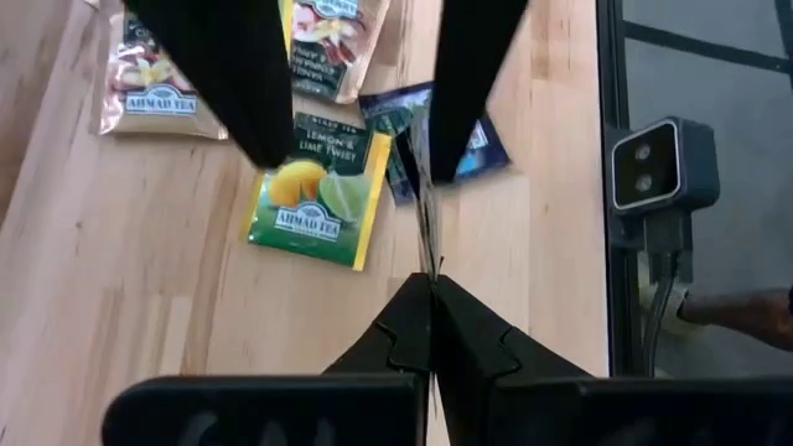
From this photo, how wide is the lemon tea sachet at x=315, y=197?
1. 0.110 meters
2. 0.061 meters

2. 0.061 meters

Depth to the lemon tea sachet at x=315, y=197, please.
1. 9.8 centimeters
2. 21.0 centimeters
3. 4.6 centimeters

2. 21.0 centimeters

